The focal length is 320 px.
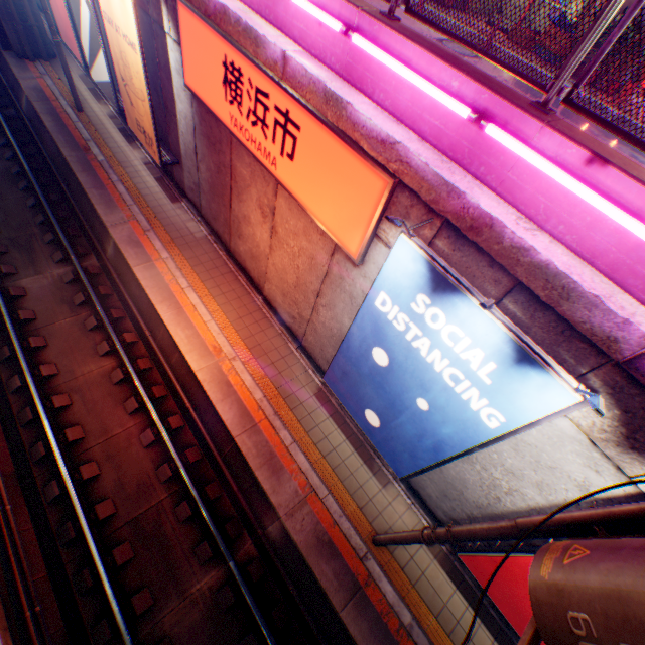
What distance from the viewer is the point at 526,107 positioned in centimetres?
350

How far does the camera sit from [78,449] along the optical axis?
25.6 feet

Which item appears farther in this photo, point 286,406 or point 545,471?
point 286,406

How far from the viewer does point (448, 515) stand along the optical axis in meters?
6.96

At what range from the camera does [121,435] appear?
816 cm

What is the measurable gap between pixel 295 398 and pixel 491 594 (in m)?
5.41

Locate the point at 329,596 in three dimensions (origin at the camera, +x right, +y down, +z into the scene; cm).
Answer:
(13, 542, 639)

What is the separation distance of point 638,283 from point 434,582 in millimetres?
6986

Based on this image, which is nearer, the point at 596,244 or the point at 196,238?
the point at 596,244

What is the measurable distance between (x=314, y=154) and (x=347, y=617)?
28.2 ft

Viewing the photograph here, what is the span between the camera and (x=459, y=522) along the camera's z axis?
6.78 metres

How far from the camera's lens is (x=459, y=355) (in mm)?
4129

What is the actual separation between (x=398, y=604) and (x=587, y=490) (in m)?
4.58

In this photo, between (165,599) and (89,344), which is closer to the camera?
(165,599)

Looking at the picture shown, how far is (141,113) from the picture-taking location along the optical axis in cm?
980

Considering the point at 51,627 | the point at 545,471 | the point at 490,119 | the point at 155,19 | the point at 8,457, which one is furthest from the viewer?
the point at 155,19

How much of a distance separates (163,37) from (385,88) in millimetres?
7292

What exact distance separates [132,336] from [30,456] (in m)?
3.61

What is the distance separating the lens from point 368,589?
21.5 ft

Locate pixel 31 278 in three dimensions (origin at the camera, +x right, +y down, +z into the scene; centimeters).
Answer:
(-904, -136, 1002)

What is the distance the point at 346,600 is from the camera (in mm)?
6371

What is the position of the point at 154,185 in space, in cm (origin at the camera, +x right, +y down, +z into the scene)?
(-618, -503, 1188)

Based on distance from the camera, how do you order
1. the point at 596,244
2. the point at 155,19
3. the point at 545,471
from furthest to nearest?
1. the point at 155,19
2. the point at 545,471
3. the point at 596,244
